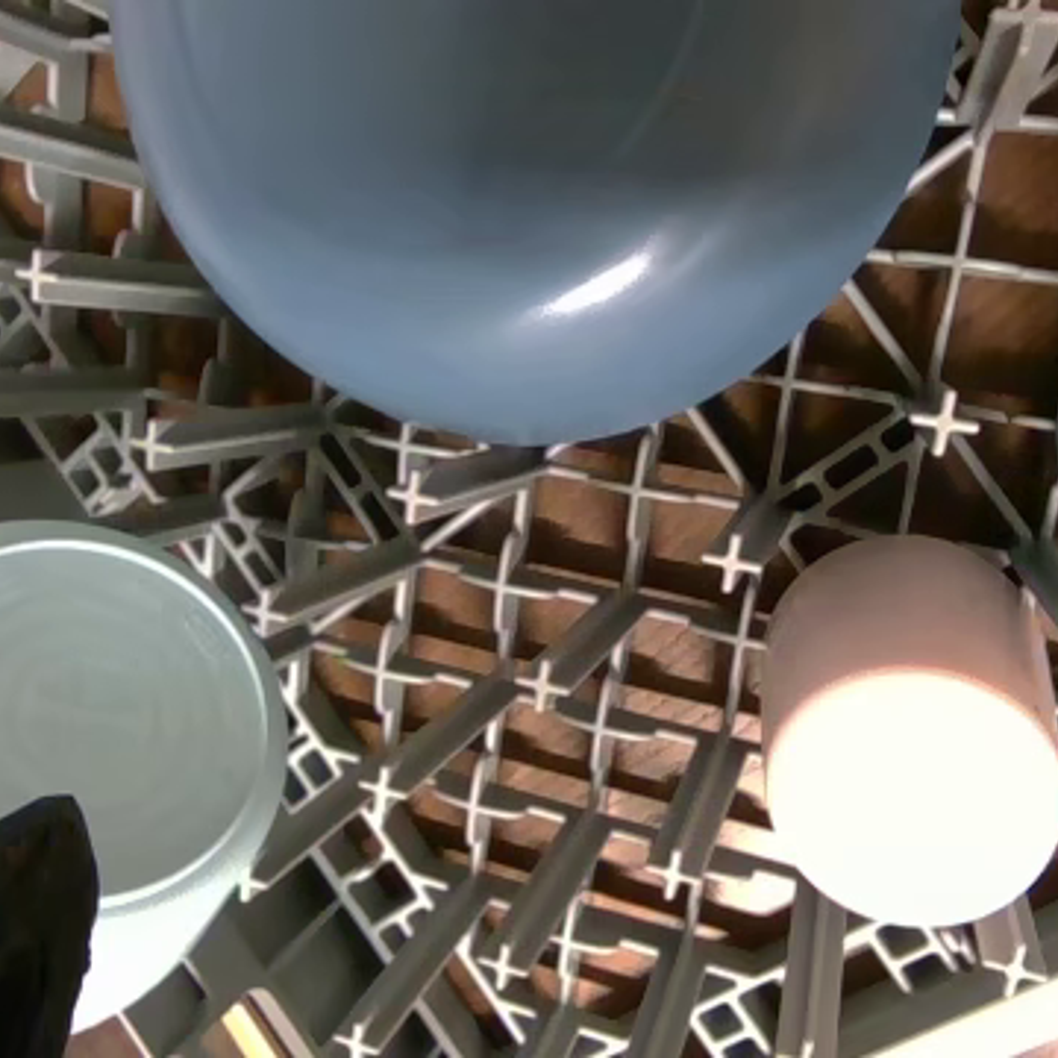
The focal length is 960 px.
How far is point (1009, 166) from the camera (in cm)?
25.4
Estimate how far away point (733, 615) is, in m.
0.292
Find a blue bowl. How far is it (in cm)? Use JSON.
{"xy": [527, 204], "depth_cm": 18.6}
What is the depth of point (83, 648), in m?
0.208
